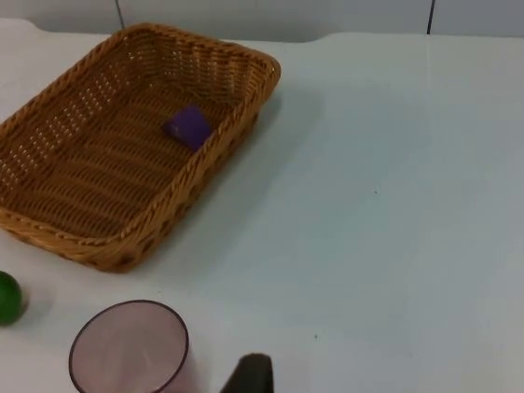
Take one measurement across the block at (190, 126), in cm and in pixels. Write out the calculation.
Actual size ~ 3.8 cm
Edge pixels: (177, 140), (203, 114)
Size in pixels = sqrt((203 - 177)**2 + (140 - 114)**2) = 37 px
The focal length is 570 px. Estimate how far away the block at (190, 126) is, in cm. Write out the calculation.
Distance = focal length * actual size / size in pixels = 570 * 3.8 / 37 = 58.5 cm
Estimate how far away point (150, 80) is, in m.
0.656
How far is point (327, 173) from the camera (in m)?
0.571
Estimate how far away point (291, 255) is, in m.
0.503
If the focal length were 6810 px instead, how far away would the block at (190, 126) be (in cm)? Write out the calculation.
Distance = focal length * actual size / size in pixels = 6810 * 3.8 / 37 = 699.4 cm
